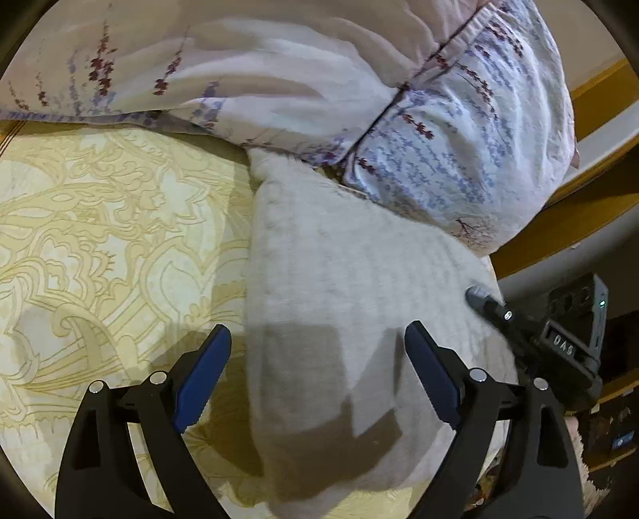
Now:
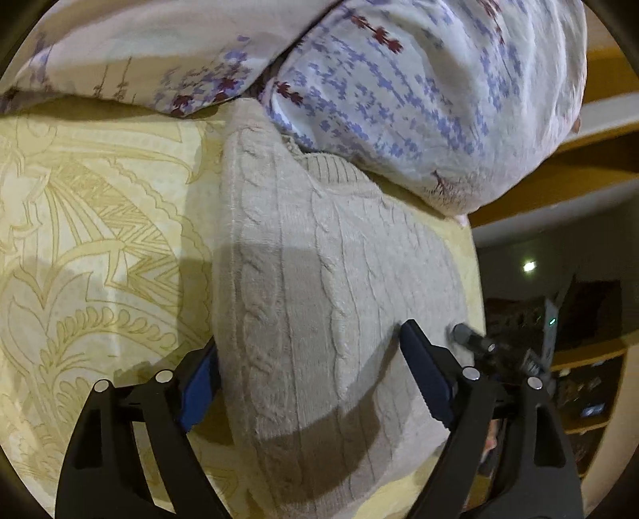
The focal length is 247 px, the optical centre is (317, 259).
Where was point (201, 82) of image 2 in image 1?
[314, 153]
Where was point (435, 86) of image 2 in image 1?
[454, 158]
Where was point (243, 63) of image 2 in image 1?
[341, 144]
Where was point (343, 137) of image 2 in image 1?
[398, 195]
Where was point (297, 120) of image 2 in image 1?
[370, 184]
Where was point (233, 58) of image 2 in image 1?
[337, 141]
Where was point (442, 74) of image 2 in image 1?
[458, 150]
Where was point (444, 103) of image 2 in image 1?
[461, 169]
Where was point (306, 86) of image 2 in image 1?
[377, 162]
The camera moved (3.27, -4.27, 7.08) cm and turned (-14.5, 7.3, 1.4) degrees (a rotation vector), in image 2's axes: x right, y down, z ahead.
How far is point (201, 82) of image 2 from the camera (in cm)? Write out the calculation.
Same point in image 1: (314, 153)
Lens distortion: too large to triangulate
Depth ≈ 9.2 cm
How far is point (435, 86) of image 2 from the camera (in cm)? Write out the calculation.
Same point in image 1: (454, 158)
Lens distortion: too large to triangulate
Depth ≈ 11.1 cm
